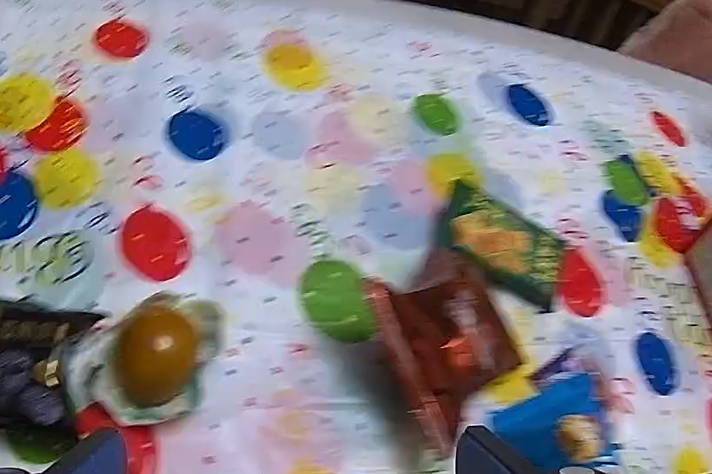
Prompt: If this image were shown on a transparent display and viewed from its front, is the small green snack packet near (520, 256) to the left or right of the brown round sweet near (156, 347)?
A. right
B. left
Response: A. right

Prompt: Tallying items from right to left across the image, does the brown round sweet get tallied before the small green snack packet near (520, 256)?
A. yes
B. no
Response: B. no

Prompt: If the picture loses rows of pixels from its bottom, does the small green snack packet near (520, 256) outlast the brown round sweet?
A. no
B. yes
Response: B. yes

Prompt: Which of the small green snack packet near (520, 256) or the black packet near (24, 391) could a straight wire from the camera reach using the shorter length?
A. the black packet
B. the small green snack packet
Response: A. the black packet

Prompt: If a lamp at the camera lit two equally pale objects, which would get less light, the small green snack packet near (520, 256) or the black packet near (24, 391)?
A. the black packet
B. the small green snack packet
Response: B. the small green snack packet

